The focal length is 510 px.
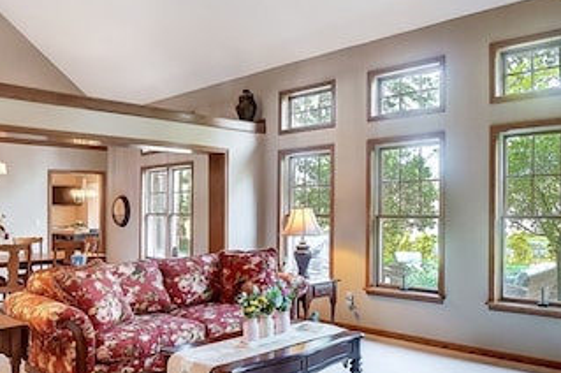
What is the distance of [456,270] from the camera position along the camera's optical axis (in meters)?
5.02

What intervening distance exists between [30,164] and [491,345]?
8.53m

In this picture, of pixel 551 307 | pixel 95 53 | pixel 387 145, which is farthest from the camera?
pixel 95 53

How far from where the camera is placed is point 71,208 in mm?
12632

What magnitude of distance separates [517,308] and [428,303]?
968 mm

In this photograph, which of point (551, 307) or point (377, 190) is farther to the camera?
point (377, 190)

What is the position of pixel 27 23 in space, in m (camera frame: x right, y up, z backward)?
(-3.96, 2.56, -8.77)

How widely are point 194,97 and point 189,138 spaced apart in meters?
2.06

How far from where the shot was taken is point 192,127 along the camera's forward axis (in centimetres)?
651

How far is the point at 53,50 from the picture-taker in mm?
9066

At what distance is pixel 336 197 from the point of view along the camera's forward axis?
20.2ft

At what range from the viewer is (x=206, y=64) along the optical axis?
768cm

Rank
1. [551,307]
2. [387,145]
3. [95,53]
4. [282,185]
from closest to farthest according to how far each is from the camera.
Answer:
[551,307] < [387,145] < [282,185] < [95,53]

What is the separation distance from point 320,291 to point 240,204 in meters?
1.91

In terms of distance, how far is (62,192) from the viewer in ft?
40.4

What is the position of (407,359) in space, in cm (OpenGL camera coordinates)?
(122, -166, -471)

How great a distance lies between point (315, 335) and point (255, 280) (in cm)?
141

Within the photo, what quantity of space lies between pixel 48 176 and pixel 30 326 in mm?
6799

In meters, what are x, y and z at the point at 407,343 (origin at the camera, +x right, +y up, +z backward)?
(1.38, -1.70, -5.31)

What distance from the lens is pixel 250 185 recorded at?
7.09 metres

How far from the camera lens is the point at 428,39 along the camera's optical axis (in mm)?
5366

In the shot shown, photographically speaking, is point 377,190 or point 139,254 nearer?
point 377,190

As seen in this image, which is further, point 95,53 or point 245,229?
point 95,53
